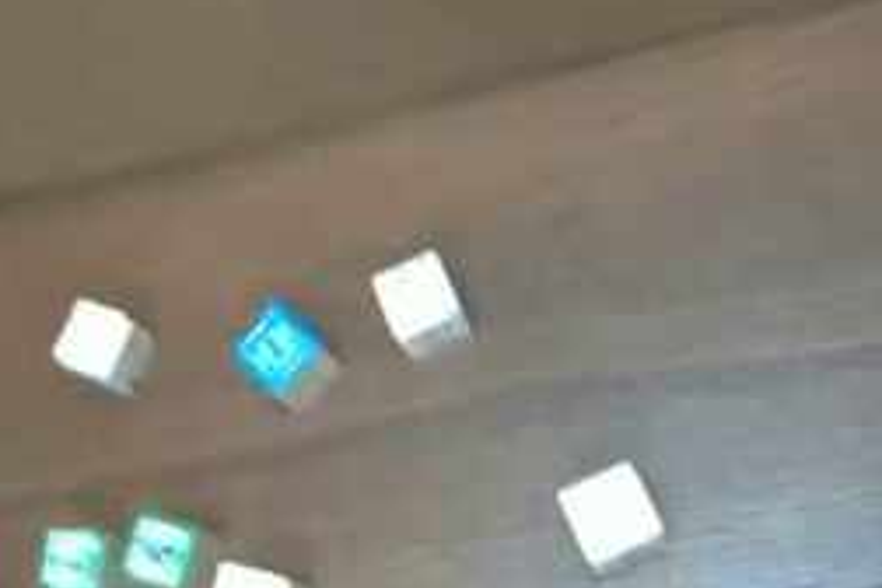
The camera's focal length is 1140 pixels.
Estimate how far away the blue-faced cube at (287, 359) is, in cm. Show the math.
True span ~ 4.2 cm
Opposite edges: (253, 325), (320, 392)
Span in the image = sqrt((320 - 253)**2 + (392 - 325)**2) = 95 px
Distance = focal length * true span / span in the image = 1140 * 4.2 / 95 = 50.4 cm
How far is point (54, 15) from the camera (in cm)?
48.4
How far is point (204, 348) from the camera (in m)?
0.547
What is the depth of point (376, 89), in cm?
54.6
